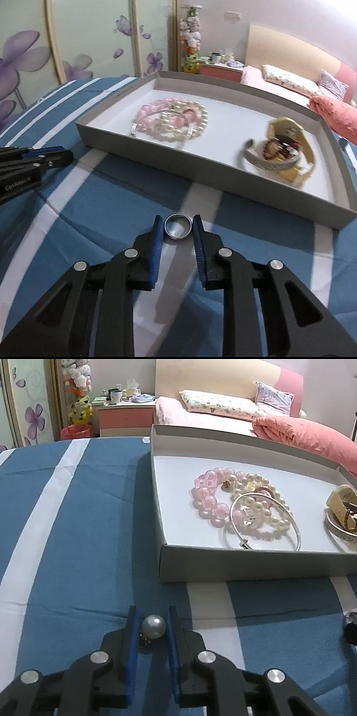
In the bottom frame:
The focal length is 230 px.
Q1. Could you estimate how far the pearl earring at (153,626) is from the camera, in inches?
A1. 4.4

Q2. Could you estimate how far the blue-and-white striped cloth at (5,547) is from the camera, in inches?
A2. 5.7

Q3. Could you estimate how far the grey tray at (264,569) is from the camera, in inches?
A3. 5.6

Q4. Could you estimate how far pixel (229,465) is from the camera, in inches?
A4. 10.8

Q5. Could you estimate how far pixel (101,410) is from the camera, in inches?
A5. 59.6

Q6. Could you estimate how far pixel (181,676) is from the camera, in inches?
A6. 2.6

